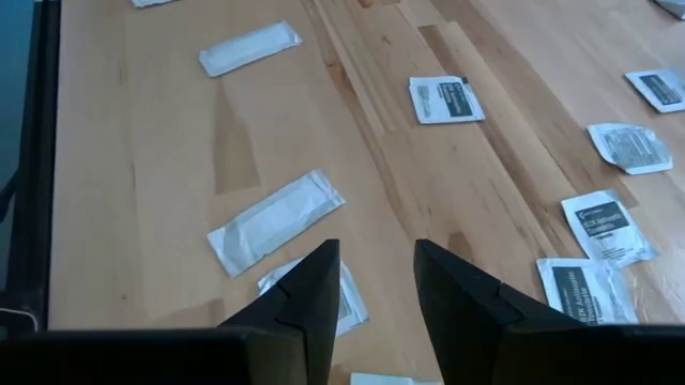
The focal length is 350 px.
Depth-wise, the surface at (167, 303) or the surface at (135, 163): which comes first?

The surface at (167, 303).

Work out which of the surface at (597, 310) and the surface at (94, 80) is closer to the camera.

The surface at (597, 310).

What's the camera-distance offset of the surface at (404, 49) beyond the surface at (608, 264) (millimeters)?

87 millimeters.

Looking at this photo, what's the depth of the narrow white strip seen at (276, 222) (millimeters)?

230 millimeters.

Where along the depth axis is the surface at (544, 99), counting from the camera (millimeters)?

304 millimeters.

